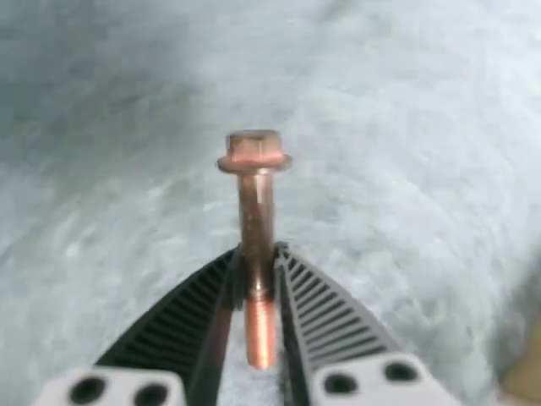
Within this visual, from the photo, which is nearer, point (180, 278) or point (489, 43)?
point (180, 278)

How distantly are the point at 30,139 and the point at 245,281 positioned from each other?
117mm

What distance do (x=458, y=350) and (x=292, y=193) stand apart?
14.7 cm

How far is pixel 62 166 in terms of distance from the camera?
16.7 cm

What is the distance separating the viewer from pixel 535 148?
29.4 cm

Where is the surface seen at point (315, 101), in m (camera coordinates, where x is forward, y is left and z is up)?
(0.220, -0.026, 0.059)

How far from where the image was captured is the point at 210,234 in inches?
7.43

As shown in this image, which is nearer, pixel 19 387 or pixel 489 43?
pixel 19 387

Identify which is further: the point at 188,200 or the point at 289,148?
the point at 289,148

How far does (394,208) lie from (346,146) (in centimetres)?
4.9

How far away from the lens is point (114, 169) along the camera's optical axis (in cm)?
17.5

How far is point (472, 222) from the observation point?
258mm

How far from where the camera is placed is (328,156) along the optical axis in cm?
22.0

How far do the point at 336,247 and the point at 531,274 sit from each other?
0.534 ft

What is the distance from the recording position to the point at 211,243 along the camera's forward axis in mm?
189

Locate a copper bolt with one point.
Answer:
(254, 199)

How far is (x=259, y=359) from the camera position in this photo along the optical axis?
12.2 centimetres

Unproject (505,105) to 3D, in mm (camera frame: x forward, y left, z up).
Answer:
(286, -176, 74)
